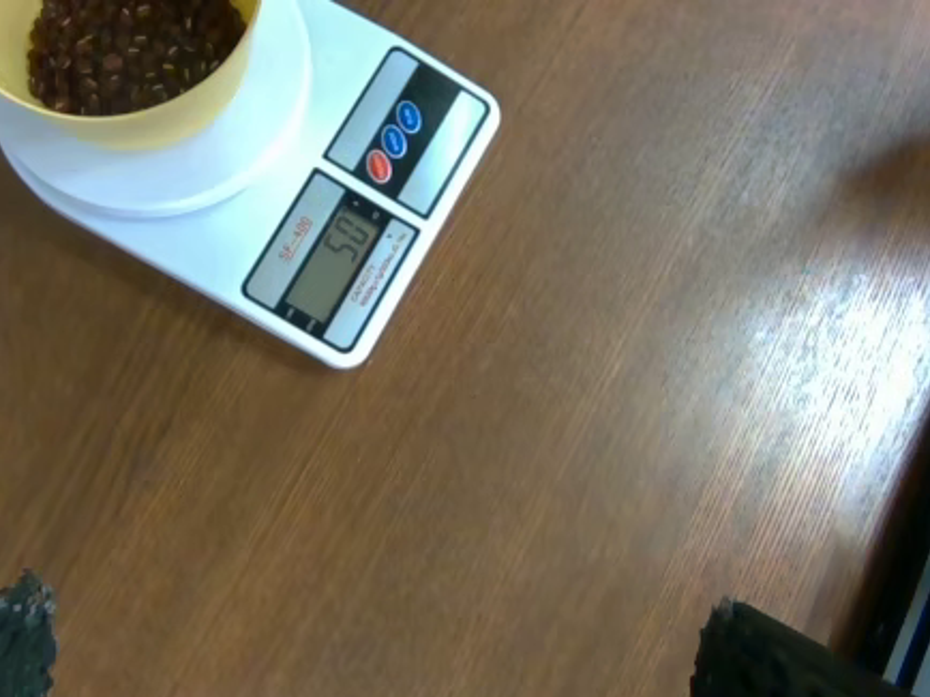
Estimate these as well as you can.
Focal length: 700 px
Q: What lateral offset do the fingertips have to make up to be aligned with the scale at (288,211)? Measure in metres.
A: left by 0.044 m
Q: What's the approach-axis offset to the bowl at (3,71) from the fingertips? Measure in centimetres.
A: 22.2 cm
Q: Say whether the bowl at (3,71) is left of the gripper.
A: yes
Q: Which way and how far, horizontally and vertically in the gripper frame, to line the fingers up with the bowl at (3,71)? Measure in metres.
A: left by 0.148 m and up by 0.064 m
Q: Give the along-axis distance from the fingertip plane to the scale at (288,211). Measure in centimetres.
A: 24.3 cm
